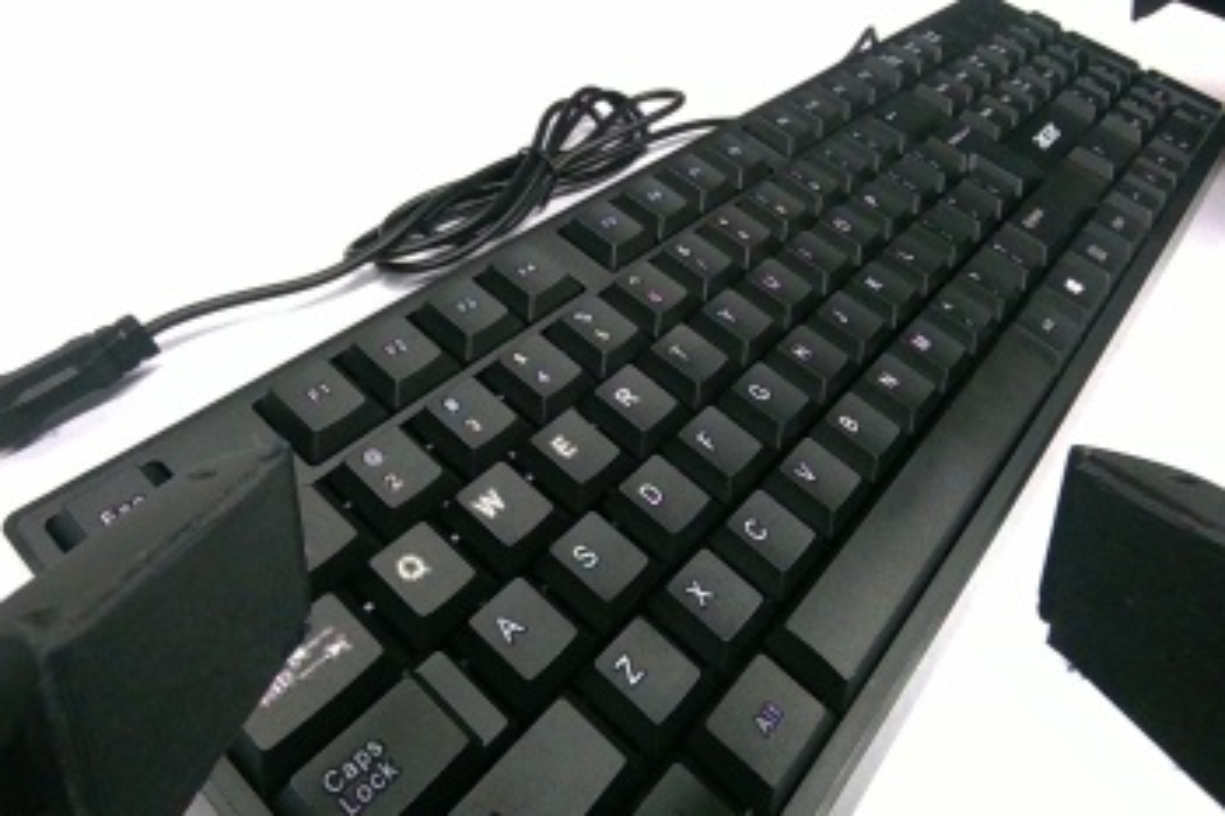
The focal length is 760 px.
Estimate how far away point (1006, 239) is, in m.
0.224
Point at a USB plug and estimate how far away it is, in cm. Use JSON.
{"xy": [29, 397], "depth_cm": 14.9}
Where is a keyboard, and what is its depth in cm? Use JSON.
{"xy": [670, 446], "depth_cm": 15.5}
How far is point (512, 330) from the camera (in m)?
0.169
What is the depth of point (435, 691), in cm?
11.7
